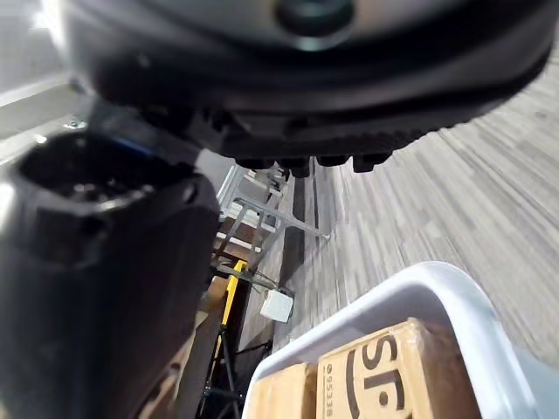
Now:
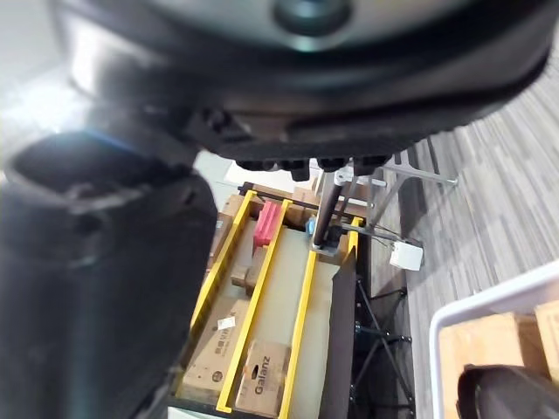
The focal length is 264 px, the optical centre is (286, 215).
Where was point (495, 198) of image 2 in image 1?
[352, 256]
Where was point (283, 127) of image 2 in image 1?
on the gripper
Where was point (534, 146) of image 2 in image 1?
[381, 217]
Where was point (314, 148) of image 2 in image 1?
on the gripper
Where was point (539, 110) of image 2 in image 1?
[387, 190]
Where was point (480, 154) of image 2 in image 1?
[347, 217]
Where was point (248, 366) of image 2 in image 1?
out of view
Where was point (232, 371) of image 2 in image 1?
out of view
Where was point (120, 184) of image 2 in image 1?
on the gripper
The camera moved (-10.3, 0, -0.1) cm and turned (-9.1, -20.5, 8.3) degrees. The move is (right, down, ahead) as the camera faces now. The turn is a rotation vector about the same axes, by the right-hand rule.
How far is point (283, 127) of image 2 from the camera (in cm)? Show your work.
Same point in image 1: it moves with the camera, so can't triangulate
Estimated depth ≈ 5.6 cm
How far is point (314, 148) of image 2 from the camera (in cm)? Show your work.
Same point in image 1: it moves with the camera, so can't triangulate
Estimated depth ≈ 6.7 cm
